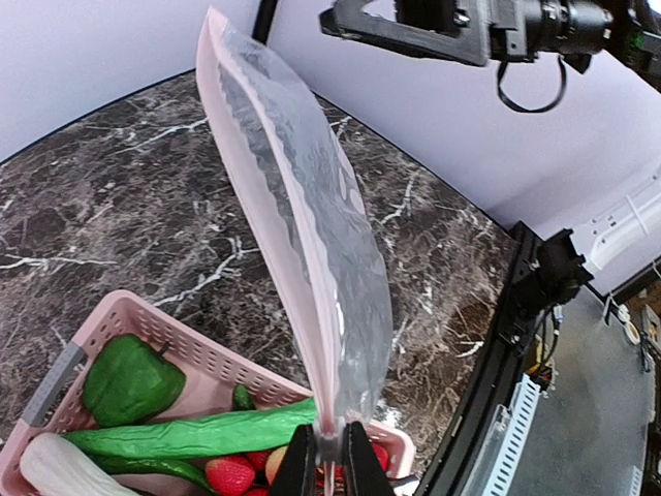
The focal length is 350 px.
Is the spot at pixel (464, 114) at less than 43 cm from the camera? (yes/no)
No.

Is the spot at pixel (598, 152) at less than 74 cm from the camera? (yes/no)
Yes.

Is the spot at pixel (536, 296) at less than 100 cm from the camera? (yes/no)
Yes.

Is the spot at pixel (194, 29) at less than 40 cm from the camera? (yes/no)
No.

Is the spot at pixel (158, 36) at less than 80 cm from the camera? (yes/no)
Yes.

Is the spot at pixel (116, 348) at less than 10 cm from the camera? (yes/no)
No.

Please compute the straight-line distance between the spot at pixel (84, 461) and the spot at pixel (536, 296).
58.2 cm.

